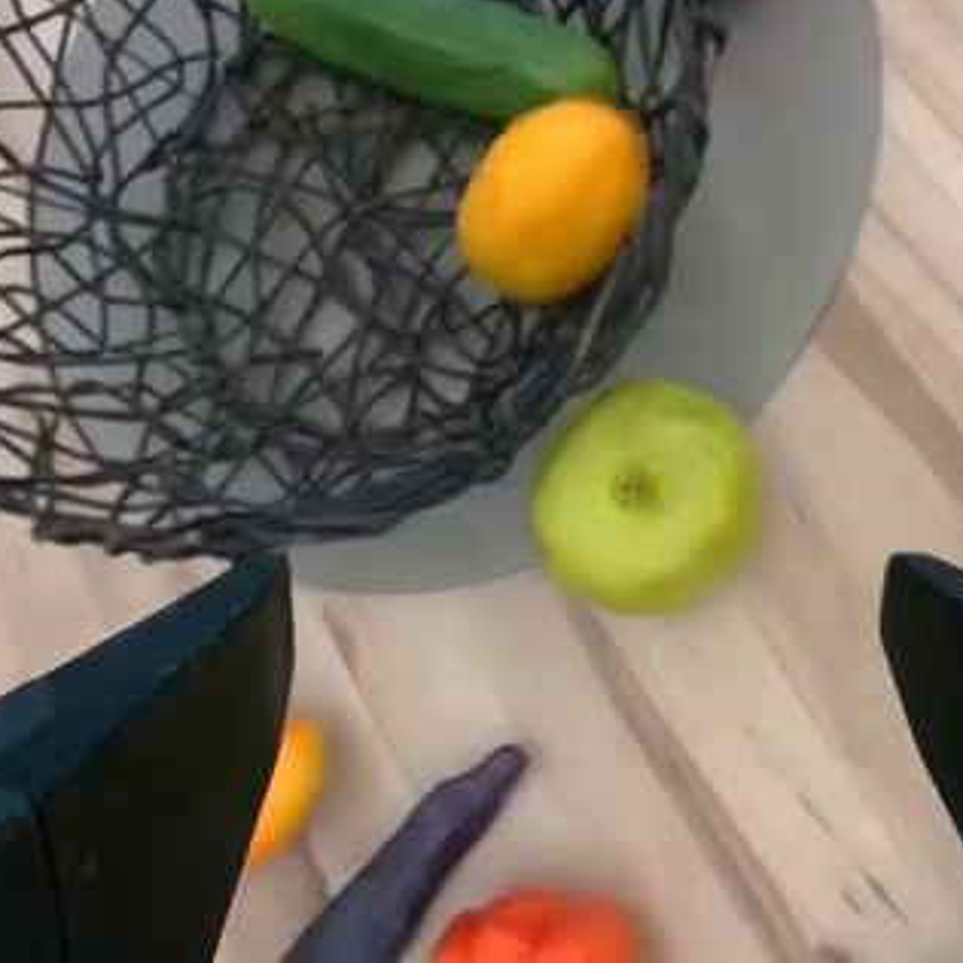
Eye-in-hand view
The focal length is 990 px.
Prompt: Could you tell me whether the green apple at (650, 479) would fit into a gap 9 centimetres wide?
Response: yes

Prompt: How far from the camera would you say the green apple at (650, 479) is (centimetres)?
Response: About 29.3 centimetres.

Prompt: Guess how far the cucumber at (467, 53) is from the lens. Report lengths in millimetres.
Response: 366 millimetres from the camera.

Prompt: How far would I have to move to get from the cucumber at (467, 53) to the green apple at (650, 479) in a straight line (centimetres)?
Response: About 18.0 centimetres apart.

